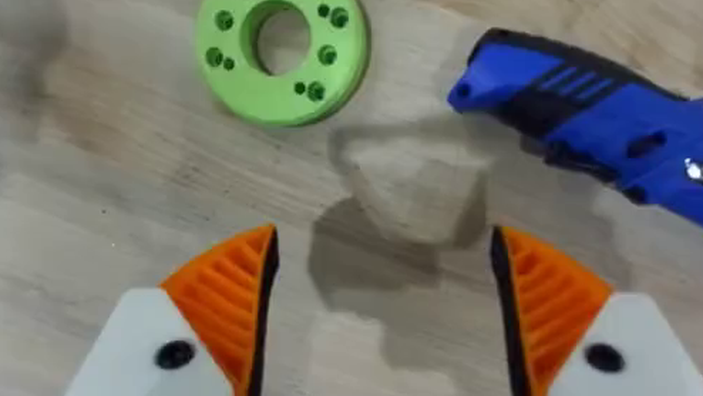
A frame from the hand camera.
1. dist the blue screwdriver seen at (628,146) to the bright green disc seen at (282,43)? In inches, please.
7.2
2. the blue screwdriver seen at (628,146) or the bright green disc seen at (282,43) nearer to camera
blue screwdriver
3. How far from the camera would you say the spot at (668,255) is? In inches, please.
10.4
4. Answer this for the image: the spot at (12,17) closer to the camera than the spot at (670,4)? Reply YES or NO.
NO
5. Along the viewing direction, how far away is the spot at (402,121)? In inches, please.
11.2
